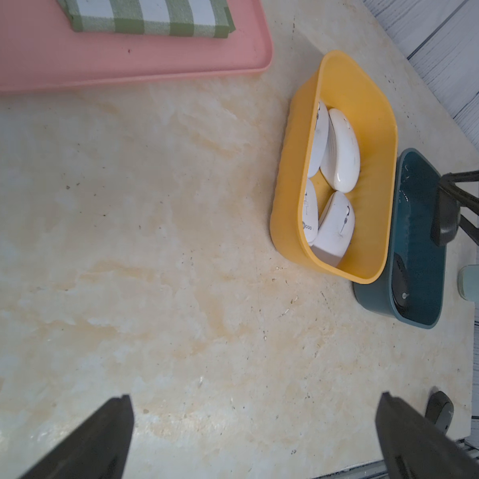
> Which one is closer to the lens, the yellow box @ <340, 84> or the dark teal oval plastic box @ <417, 177>, in this image?
The yellow box
> how long is the yellow box @ <340, 84>
241 mm
> How much is the distance from the dark teal oval plastic box @ <417, 177> to the yellow box @ <340, 84>?
226 mm
